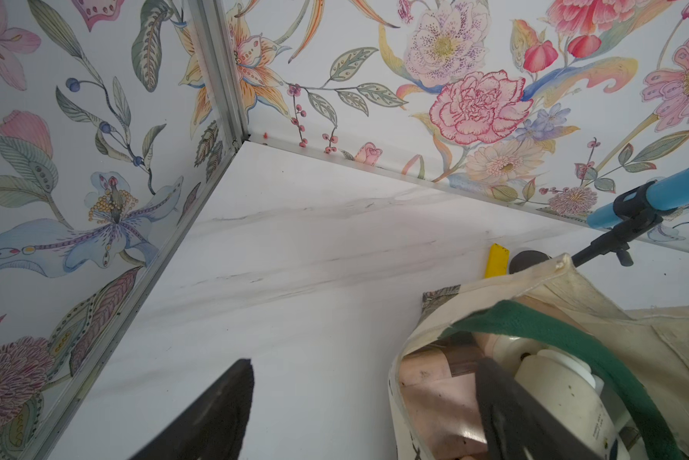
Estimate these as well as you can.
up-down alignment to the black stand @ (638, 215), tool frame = down 4.5 cm
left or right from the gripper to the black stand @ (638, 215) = right
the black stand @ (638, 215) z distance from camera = 32.1 cm
